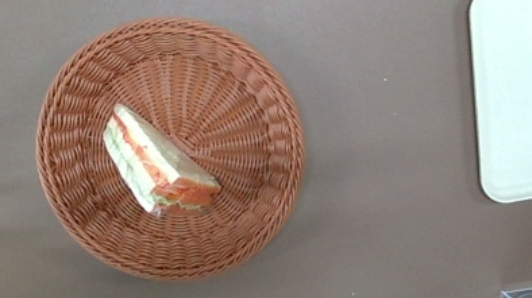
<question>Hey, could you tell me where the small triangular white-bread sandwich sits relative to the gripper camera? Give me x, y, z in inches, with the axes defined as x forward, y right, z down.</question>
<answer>(20.5, -4.1, -0.5)</answer>
